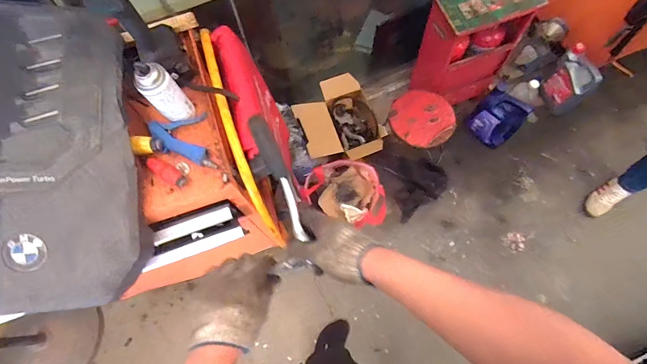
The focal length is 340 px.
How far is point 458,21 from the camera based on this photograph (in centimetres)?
122.3

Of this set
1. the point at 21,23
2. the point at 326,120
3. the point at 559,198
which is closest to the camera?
the point at 21,23

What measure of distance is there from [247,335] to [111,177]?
39.1 cm

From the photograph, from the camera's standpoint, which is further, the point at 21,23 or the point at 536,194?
the point at 536,194

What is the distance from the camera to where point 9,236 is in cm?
59.2

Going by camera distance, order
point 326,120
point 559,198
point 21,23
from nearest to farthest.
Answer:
point 21,23
point 326,120
point 559,198

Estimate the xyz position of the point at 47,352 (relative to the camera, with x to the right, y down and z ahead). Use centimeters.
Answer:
(-131.3, 81.2, 160.2)

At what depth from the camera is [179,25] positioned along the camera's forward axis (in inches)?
29.28

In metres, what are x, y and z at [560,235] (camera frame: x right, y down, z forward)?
(1.189, 0.270, 1.693)

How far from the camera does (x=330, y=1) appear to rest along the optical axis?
1.784 meters

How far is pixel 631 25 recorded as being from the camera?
1.512 m

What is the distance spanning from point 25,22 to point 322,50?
141.8cm

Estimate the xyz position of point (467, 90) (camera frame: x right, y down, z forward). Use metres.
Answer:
(0.827, -0.528, 1.941)

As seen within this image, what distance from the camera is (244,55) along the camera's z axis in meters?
0.828

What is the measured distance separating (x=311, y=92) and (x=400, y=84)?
51.7 centimetres

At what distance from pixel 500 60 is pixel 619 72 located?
0.751 m

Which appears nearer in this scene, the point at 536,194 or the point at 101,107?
the point at 101,107

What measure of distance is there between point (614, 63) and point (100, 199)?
2377 mm

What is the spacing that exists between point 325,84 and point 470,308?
52.29 inches

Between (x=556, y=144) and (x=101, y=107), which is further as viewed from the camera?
(x=556, y=144)

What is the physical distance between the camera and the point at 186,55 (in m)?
0.741

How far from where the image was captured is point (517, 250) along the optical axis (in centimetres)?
166.8

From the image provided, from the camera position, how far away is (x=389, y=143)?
5.654ft
